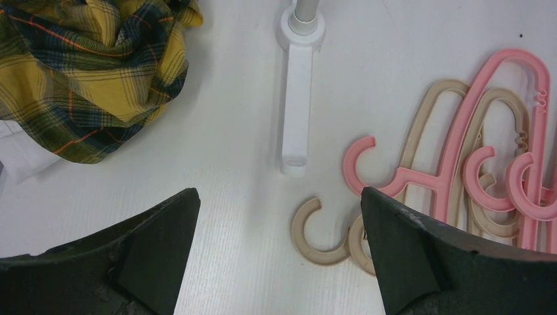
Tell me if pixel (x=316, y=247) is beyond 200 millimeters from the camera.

yes

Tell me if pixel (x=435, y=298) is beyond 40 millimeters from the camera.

yes

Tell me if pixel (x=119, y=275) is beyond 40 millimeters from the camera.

yes

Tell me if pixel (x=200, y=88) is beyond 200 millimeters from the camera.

yes

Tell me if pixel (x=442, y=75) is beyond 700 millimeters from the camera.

no

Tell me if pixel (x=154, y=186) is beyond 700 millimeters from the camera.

no

